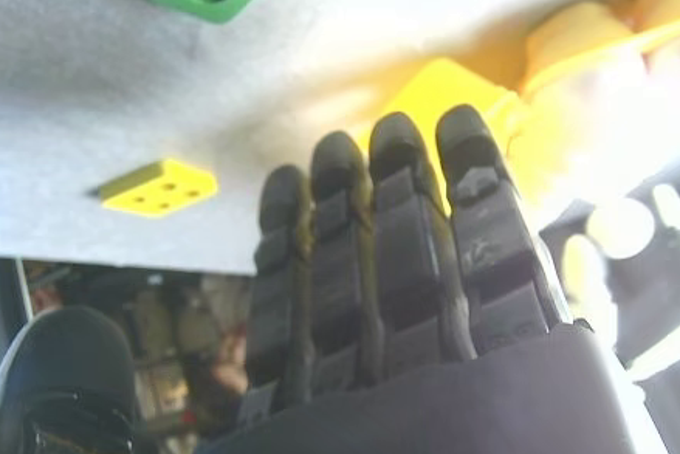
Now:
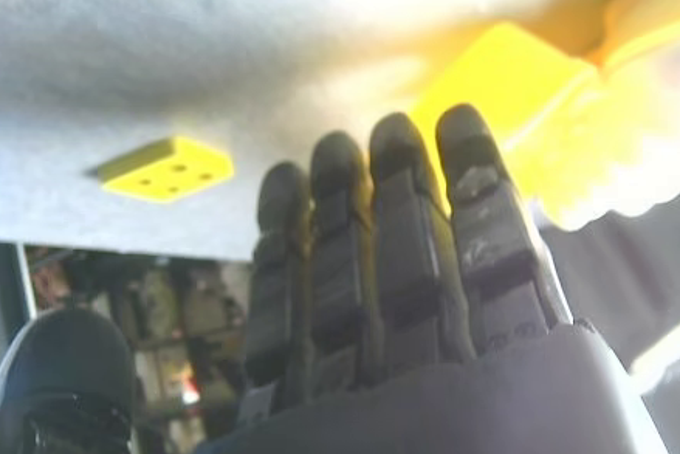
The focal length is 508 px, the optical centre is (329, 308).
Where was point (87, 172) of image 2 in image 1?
[89, 193]
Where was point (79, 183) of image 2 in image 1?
[81, 202]
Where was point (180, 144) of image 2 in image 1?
[170, 166]
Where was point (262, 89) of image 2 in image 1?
[239, 117]
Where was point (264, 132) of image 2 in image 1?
[243, 153]
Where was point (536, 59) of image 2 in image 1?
[467, 88]
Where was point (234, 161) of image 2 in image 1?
[218, 179]
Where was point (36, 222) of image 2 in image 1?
[39, 238]
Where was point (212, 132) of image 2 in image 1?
[198, 155]
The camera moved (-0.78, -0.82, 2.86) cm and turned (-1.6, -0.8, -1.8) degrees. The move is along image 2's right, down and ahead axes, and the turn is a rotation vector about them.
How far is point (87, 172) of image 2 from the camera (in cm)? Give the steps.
Same point in image 1: (89, 193)
Lens distortion: small
Without the rotation = (89, 193) rotated by (1.6, 0.8, 1.8) degrees = (100, 171)
Parallax in x = 100 - 87 = 13 px
Pixels from centre = 100 - 329 = -229 px
Depth = (focal length * move right - pixels from centre * move ahead) / parallax = (508 * (-0.78) - (-229) * 2.86) / 13 = (-396.24 - (-654.94)) / 13 = 258.7 / 13 = 19.9 cm
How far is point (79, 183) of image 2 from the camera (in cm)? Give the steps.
Same point in image 1: (81, 202)
Lens distortion: small
Without the rotation = (81, 202) rotated by (1.6, 0.8, 1.8) degrees = (92, 180)
Parallax in x = 92 - 79 = 13 px
Pixels from centre = 92 - 329 = -237 px
Depth = (focal length * move right - pixels from centre * move ahead) / parallax = (508 * (-0.78) - (-237) * 2.86) / 13 = (-396.24 - (-677.82)) / 13 = 281.58 / 13 = 21.7 cm
